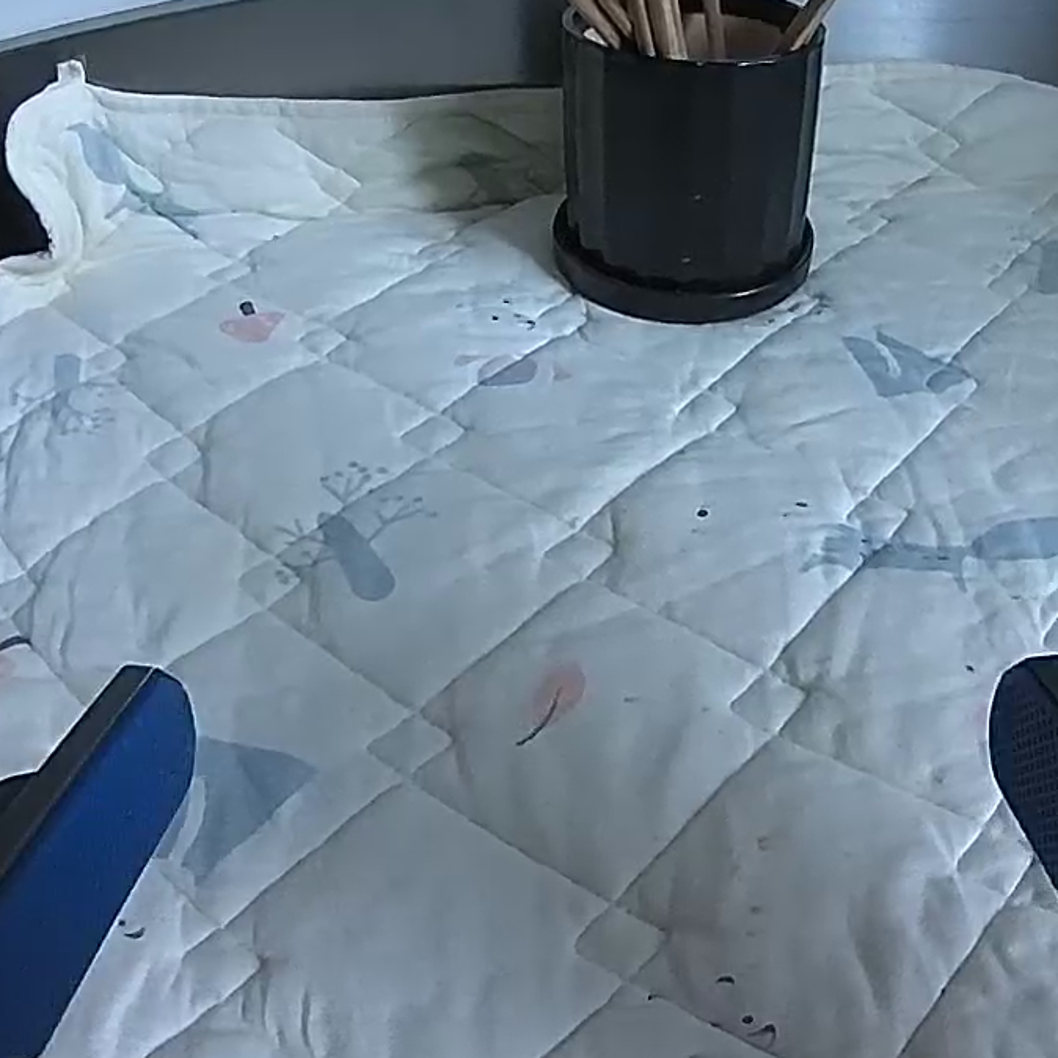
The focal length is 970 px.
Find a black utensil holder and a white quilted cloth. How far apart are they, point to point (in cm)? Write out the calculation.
Black utensil holder: pixel (685, 206), depth ≈ 35.9 cm
White quilted cloth: pixel (589, 942), depth ≈ 19.8 cm
Gap across the image ≈ 20.0 cm
Depth gap = 35.9 − 19.8 = 16.1 cm
Straight-line distance = √(gap across the image² + depth gap²) = √(20.0² + 16.1²) = 25.7 cm
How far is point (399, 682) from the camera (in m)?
0.26
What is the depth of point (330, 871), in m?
0.21
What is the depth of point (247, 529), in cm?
29.9
